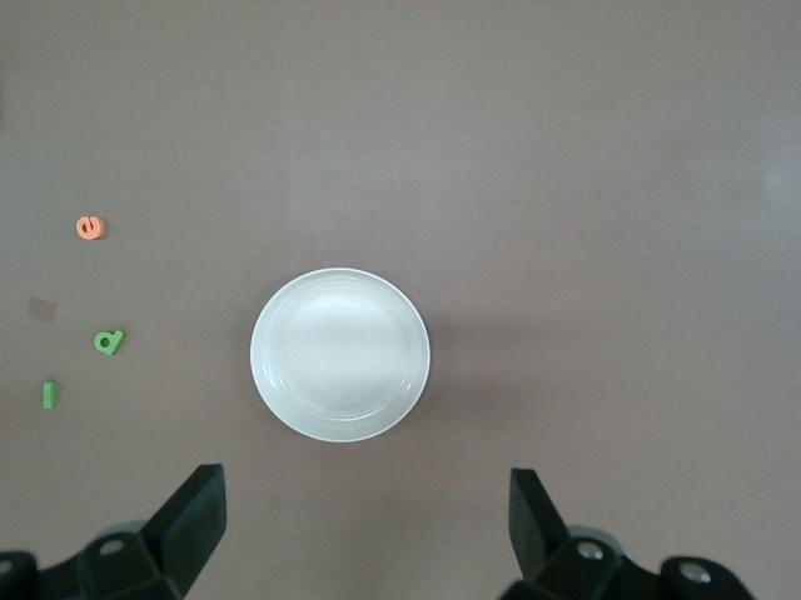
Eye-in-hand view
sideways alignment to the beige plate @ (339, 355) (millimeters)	59 to the left
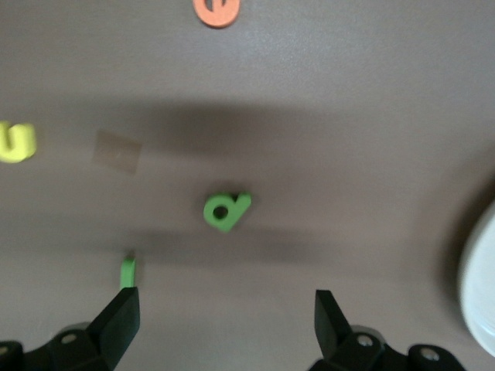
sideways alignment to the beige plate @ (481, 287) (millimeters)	190 to the right
